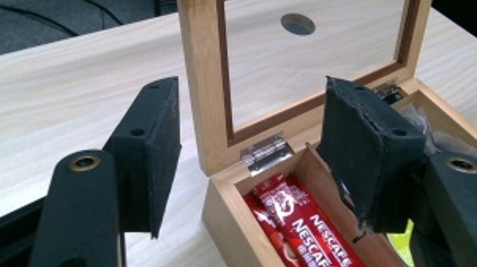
Operator: If the robot collected items in top-down order as shown in the photo, which of the hinge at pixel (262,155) or the lid would be collected later?
Robot: The hinge
Operator: Which has less clearance from the photo's top edge, the lid or the hinge?
Robot: The lid
Operator: Pushed sideways the long way to the frame's border, which border does the lid hit, right or left?
Robot: Left
Operator: If the two vertical halves of the frame changed places, would the lid be found to the left of the centre line?
Robot: Yes
